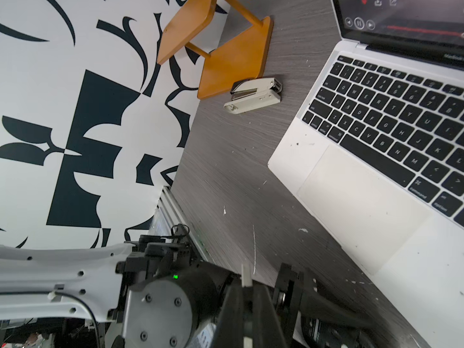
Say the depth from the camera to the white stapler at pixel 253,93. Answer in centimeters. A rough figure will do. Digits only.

43

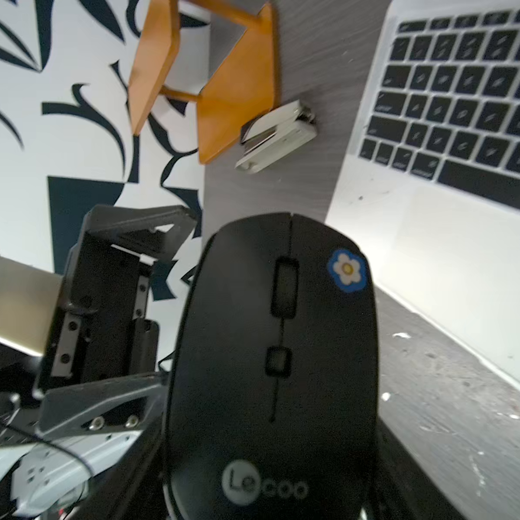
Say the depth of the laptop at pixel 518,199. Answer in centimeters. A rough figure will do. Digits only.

18

